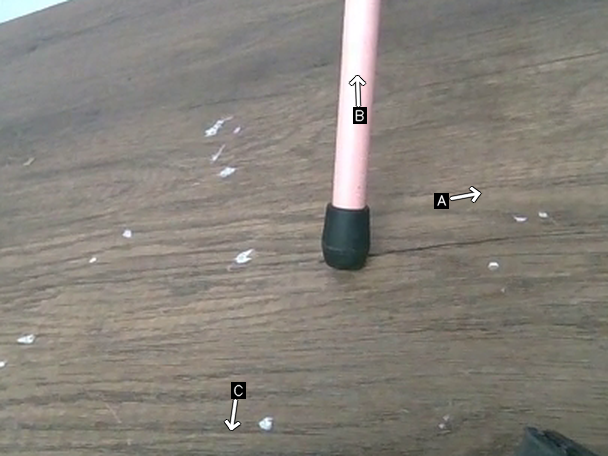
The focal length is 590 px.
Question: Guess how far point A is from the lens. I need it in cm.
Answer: 25.9 centimetres

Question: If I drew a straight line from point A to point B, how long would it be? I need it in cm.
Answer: 7.7 centimetres

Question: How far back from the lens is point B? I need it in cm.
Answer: 22.2 centimetres

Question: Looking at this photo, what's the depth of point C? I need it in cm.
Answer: 21.4 centimetres

